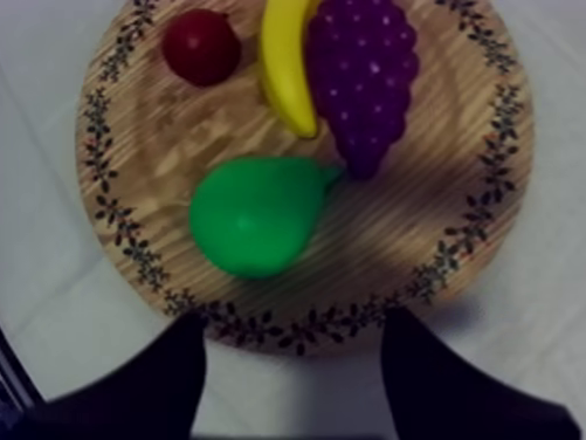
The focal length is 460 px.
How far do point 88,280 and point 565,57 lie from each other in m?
0.363

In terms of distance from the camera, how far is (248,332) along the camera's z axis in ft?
0.848

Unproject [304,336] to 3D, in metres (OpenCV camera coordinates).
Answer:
(0.006, 0.066, 0.253)

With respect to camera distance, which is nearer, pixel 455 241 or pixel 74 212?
pixel 455 241

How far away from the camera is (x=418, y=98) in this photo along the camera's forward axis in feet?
0.878

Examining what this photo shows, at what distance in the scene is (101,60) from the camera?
0.293m

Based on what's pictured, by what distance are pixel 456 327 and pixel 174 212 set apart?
0.612ft

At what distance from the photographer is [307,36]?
0.825 feet

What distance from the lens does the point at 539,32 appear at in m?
0.263

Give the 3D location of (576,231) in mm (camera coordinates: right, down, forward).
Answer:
(180, 7, 249)

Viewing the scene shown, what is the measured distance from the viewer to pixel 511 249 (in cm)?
25.4

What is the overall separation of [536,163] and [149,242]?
24.9 cm

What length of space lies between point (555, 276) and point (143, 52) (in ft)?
1.026

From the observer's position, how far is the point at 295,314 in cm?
25.7

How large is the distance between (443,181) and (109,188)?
211 millimetres

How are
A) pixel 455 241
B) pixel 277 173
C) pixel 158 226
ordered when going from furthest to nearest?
pixel 158 226, pixel 455 241, pixel 277 173

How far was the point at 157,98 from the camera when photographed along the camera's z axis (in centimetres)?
29.1

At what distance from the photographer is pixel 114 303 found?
284 millimetres

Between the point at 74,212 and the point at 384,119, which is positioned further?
the point at 74,212

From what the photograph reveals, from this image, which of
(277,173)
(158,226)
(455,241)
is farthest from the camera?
(158,226)

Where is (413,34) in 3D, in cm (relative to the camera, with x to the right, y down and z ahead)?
(6.6, -10.2, 23.0)

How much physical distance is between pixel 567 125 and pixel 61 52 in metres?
0.375

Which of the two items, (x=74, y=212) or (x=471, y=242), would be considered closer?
(x=471, y=242)
